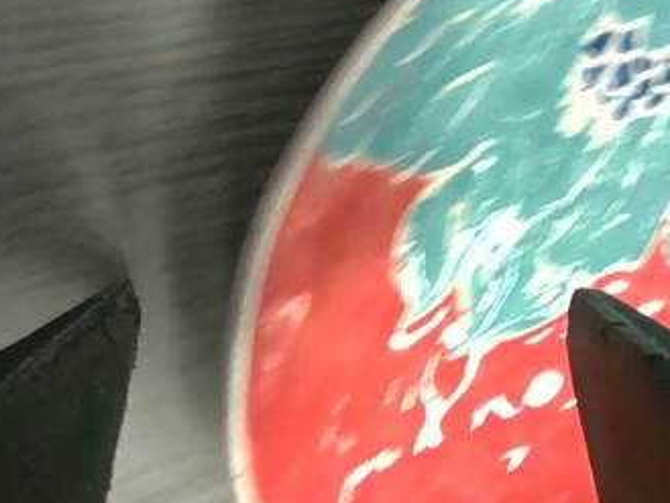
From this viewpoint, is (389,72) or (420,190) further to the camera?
(420,190)

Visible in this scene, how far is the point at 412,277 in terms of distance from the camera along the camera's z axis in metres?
0.178

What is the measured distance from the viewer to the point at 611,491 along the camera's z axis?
0.117 meters

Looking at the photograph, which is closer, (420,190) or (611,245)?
(420,190)

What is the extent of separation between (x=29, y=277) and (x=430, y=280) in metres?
0.084

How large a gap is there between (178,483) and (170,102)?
98mm

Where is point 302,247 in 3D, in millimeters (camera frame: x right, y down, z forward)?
(-6, -1, 143)

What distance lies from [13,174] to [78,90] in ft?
0.057

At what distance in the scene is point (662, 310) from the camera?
0.243 m

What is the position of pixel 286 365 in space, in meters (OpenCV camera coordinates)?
(-0.009, 0.022, 0.159)

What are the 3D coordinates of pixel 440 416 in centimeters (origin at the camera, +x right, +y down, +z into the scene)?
(2.8, 4.3, 21.1)

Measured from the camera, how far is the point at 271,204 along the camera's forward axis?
0.421 ft

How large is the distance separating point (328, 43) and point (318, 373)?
0.224 ft

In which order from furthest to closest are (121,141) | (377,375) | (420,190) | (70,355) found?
(377,375)
(420,190)
(121,141)
(70,355)

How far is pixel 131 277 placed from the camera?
0.510ft

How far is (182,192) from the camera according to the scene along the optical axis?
0.492ft

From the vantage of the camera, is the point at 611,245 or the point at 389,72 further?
the point at 611,245

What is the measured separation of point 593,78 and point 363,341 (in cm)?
7.7

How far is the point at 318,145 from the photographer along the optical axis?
0.412 ft

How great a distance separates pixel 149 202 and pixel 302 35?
41 millimetres

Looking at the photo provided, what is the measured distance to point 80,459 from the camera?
0.114 metres

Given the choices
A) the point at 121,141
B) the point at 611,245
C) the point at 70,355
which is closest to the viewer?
the point at 70,355

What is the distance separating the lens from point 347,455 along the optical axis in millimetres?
191
